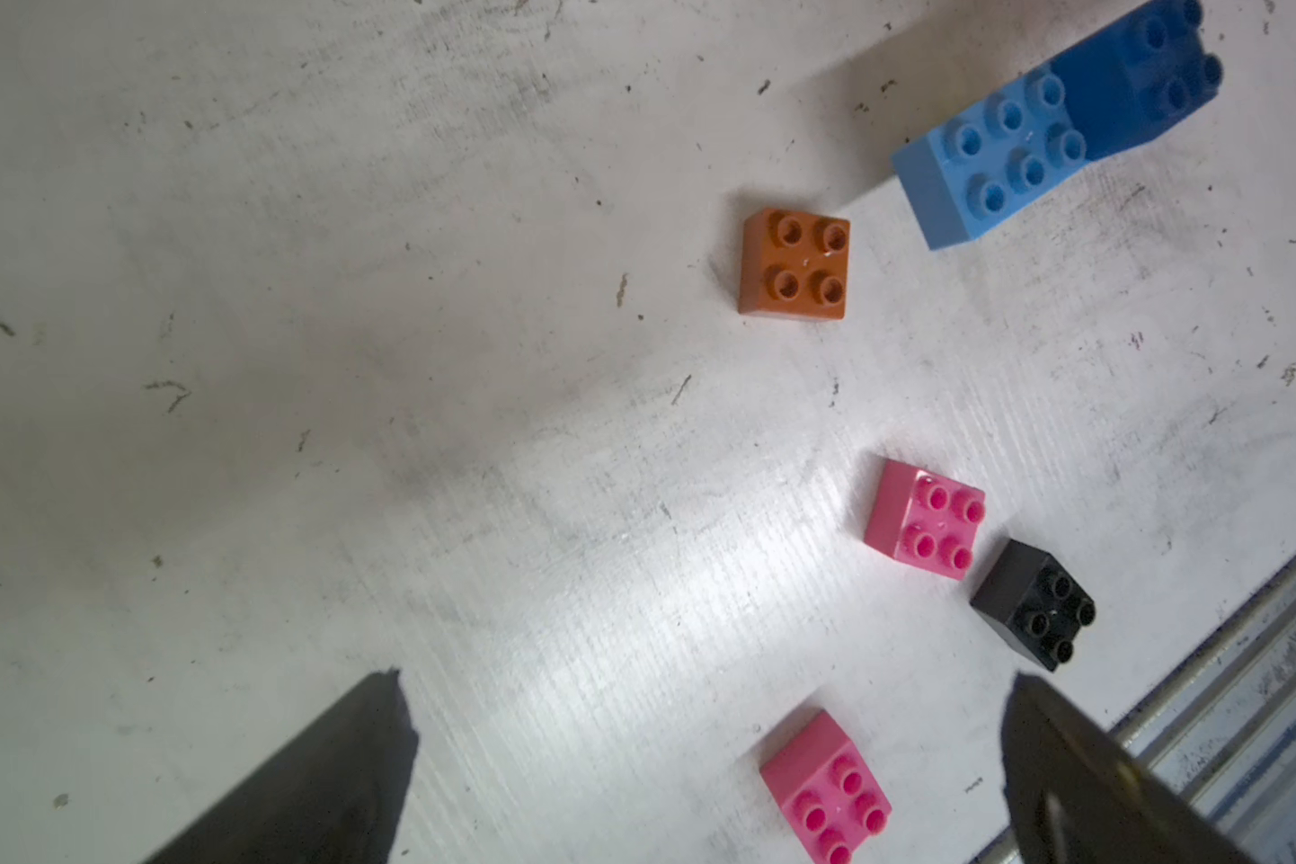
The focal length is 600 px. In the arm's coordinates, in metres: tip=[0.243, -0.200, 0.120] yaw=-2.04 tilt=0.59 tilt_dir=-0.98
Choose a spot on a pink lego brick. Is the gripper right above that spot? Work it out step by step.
Pink lego brick: pixel (830, 799)
Spot straight below the gripper: (601, 543)
Error right in the picture ≈ 0.075 m
Error up in the picture ≈ -0.081 m
Picture right, in the arm's axes = (cos(yaw), sin(yaw)) = (cos(-2.04), sin(-2.04)) = (-0.452, -0.892)
Picture up, in the arm's axes = (-sin(yaw), cos(yaw)) = (0.892, -0.452)
Move = error right × picture right + error up × picture up = 0.075 × (-0.452, -0.892) + (-0.081) × (0.892, -0.452) = (-0.106, -0.030) m
New position = tip + move = (0.243, -0.200) + (-0.106, -0.030) = (0.137, -0.230) m
Distance to move = √((-0.106)² + (-0.030)²) = 0.110 m
Lined up (within 0.02 m)? 0.110 ≥ 0.02, so no
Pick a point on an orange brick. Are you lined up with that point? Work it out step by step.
Orange brick: pixel (794, 244)
Spot straight below the gripper: (601, 543)
Error right in the picture ≈ 0.056 m
Error up in the picture ≈ 0.091 m
Picture right, in the arm's axes = (cos(yaw), sin(yaw)) = (cos(-2.04), sin(-2.04)) = (-0.452, -0.892)
Picture up, in the arm's axes = (-sin(yaw), cos(yaw)) = (0.892, -0.452)
Move = error right × picture right + error up × picture up = 0.056 × (-0.452, -0.892) + 0.091 × (0.892, -0.452) = (0.056, -0.091) m
New position = tip + move = (0.243, -0.200) + (0.056, -0.091) = (0.299, -0.291) m
Distance to move = √(0.056² + (-0.091)²) = 0.107 m
Lined up (within 0.02 m)? 0.107 ≥ 0.02, so no
